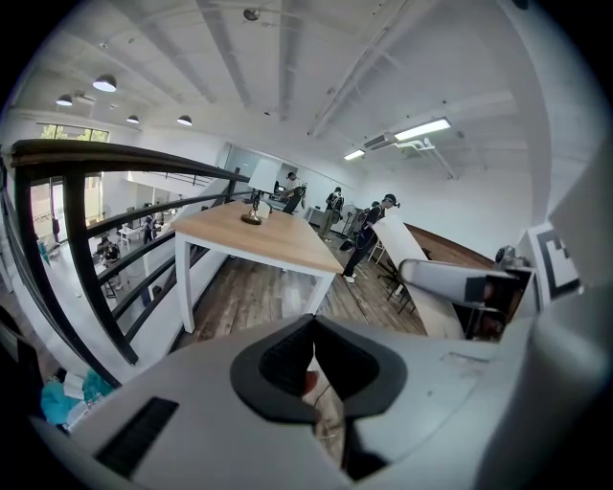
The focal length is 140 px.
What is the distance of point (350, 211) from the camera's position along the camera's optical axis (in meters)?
5.556

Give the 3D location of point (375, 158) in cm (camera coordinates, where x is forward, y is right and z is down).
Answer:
(413.6, 225.4, -287.7)

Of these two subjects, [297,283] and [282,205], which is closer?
[297,283]

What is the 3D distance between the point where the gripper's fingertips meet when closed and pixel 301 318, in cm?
1.8

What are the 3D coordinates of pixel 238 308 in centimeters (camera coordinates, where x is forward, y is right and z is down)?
(110.4, -58.8, 54.7)

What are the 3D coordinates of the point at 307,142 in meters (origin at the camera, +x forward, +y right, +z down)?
(4.838, -0.006, -3.920)

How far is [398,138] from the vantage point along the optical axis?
2.244 metres

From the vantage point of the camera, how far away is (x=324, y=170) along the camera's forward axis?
17.672ft

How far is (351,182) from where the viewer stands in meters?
5.629

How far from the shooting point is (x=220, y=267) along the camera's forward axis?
1481 mm

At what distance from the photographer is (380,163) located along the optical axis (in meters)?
4.304

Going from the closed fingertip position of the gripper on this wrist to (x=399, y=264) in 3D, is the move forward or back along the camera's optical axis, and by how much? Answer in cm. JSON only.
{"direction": "forward", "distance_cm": 2.2}

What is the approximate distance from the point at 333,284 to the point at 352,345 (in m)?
2.171

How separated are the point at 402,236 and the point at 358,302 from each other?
2014 mm

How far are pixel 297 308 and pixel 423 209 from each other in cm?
365.6

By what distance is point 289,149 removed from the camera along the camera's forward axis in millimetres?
4926

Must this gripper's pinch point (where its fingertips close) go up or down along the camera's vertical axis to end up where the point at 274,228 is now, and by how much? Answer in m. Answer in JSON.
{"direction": "up", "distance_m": 0.161}

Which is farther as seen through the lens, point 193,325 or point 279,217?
point 279,217

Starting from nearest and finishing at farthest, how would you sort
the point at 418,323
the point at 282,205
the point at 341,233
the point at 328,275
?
the point at 328,275 < the point at 418,323 < the point at 282,205 < the point at 341,233

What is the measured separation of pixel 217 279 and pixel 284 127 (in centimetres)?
569.4

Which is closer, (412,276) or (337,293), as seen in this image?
(412,276)

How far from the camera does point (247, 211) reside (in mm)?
1068

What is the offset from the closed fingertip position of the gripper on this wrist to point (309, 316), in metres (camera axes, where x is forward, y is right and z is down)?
(-0.009, -0.007, 0.000)

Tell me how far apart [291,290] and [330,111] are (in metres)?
4.219

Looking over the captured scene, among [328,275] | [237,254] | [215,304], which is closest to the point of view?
[237,254]

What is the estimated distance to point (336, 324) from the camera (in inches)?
3.49

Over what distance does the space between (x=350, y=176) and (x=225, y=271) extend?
578.0 centimetres
